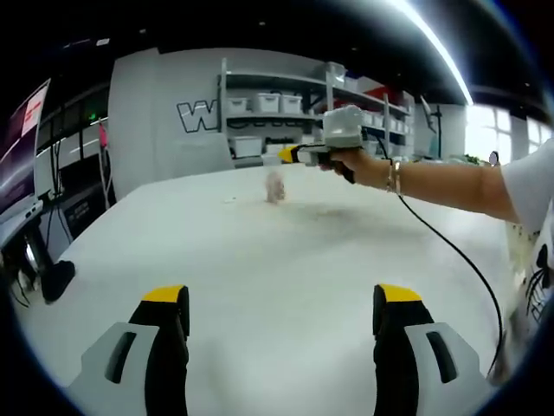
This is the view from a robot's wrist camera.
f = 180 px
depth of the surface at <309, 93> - 3.0 m.
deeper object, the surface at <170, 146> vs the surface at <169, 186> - The surface at <170, 146>.
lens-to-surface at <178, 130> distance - 2.6 m.
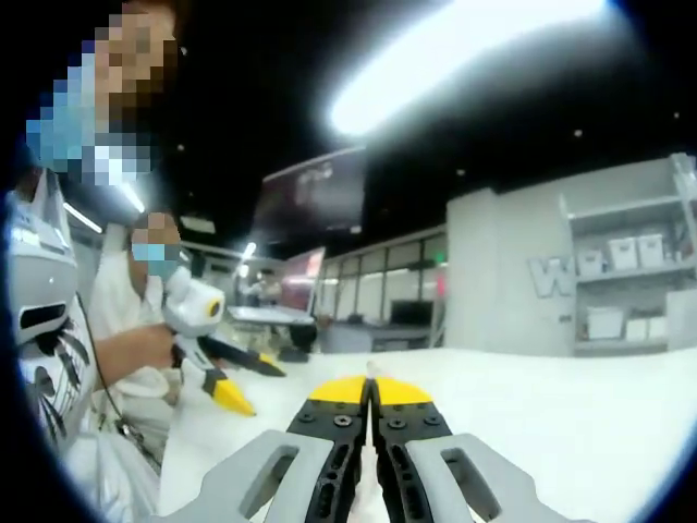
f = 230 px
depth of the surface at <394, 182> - 3.5 m.
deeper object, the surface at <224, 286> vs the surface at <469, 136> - The surface at <224, 286>.
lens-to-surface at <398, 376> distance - 0.6 m.
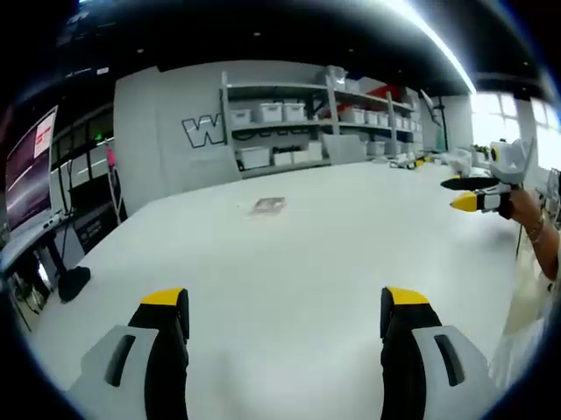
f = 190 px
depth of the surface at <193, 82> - 2.5 m.
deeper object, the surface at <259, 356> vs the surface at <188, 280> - The surface at <188, 280>.
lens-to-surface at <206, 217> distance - 0.5 m.
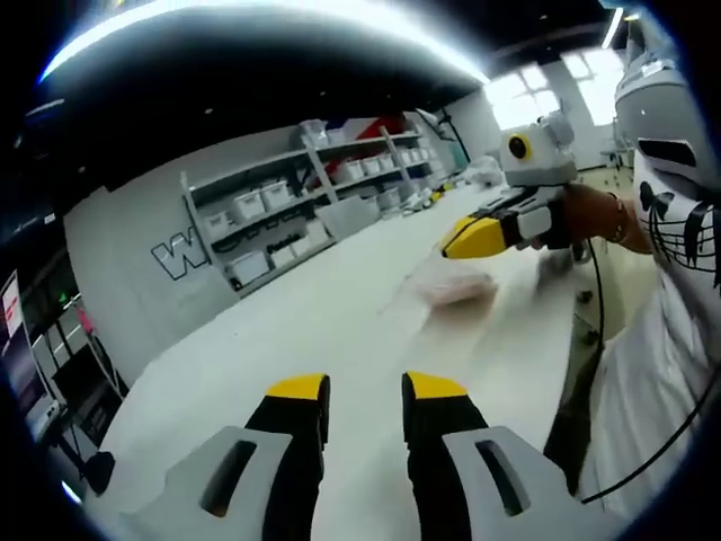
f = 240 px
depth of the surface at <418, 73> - 3.4 m.
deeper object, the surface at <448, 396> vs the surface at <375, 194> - The surface at <375, 194>.
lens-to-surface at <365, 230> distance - 1.5 m.
